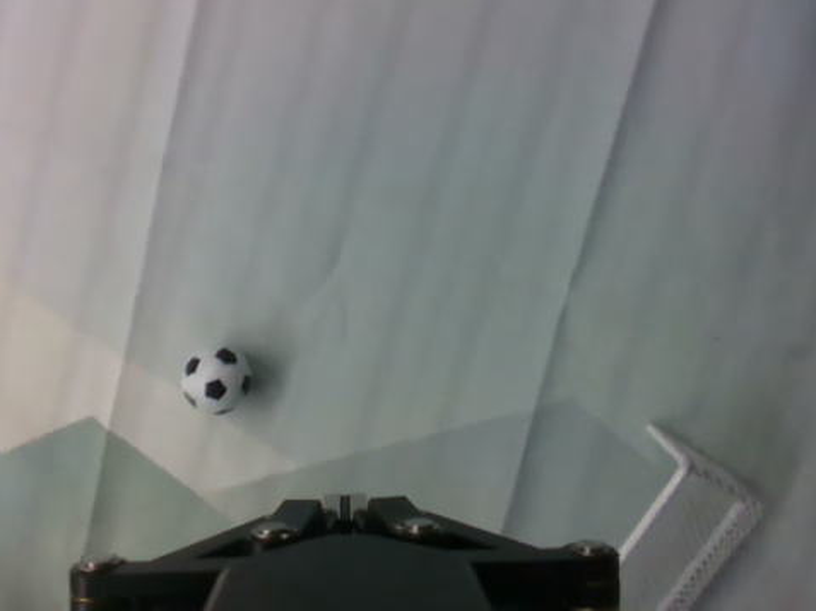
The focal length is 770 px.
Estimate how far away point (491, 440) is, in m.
0.397
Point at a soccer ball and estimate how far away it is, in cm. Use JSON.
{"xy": [214, 382], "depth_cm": 39.0}
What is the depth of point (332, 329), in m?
0.397
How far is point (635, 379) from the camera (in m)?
0.388
